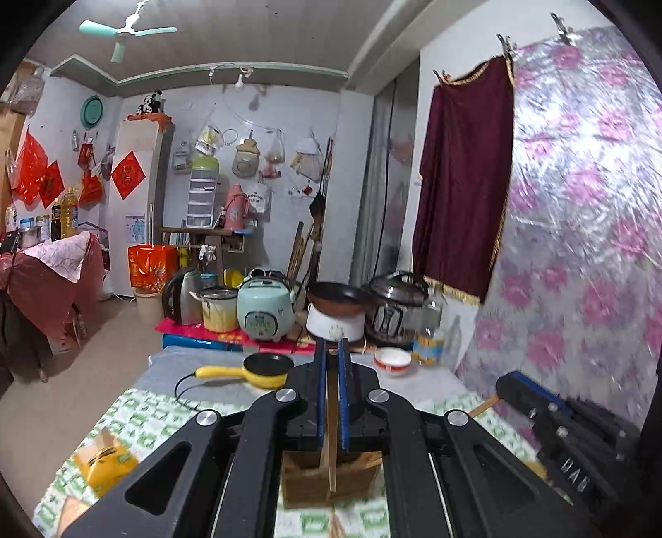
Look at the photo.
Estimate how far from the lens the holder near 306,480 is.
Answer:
0.9 feet
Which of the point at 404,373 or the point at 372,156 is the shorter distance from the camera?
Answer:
The point at 404,373
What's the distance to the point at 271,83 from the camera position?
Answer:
6.2 feet
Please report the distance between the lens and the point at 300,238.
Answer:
7.8 feet
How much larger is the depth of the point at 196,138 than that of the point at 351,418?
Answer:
6.0 feet
